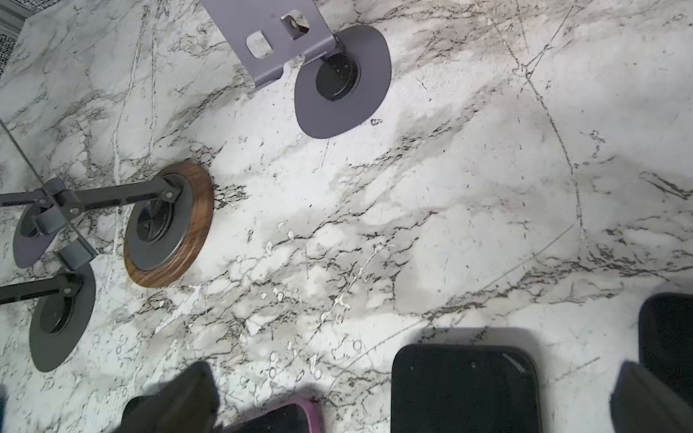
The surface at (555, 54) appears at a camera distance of 20.5 cm.
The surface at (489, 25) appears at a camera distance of 23.4 cm.
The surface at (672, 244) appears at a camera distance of 15.8 cm.
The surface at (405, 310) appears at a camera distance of 22.8 cm.
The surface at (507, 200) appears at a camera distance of 20.6 cm.
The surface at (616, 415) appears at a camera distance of 9.4 cm.
